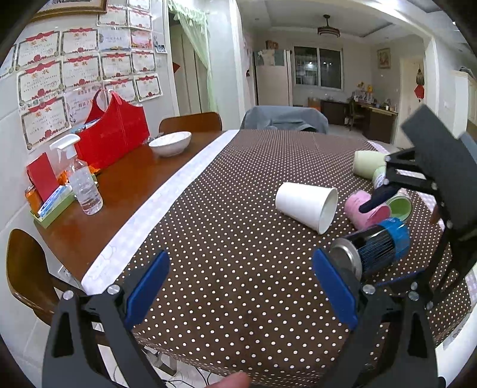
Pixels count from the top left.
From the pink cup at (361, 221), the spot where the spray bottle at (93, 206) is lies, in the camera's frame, 57.0cm to the left, 1.6cm up and 12.7cm forward.
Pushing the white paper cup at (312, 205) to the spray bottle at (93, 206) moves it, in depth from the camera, farther
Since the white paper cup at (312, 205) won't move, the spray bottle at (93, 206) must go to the right in the image to meet it.
